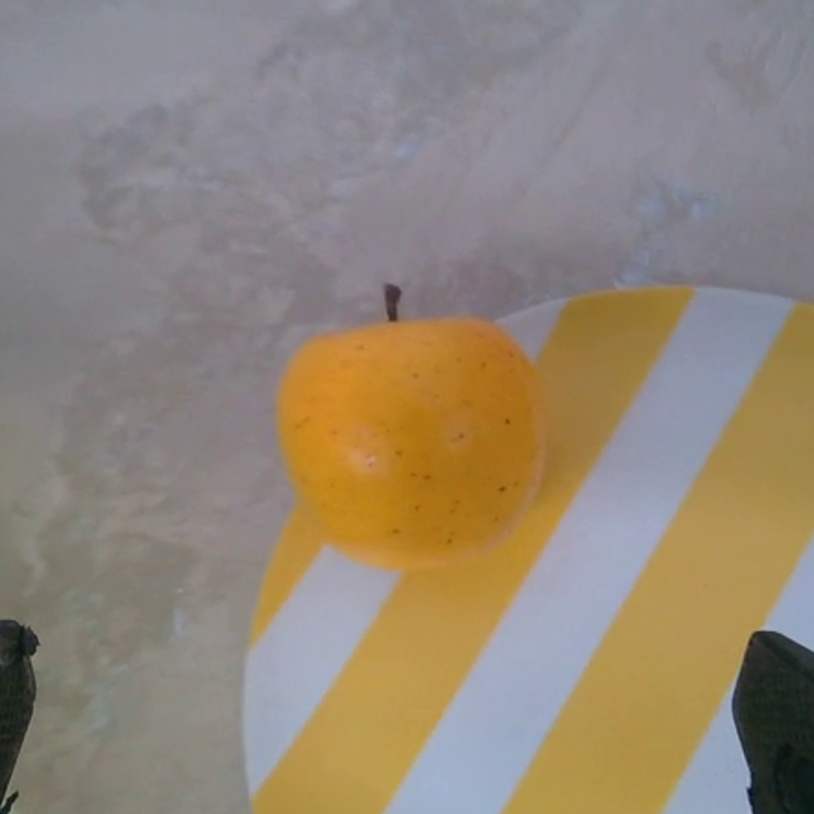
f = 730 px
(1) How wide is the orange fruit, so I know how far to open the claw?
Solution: 7.1 cm.
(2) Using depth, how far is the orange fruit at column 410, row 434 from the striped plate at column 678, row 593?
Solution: 10.2 cm.
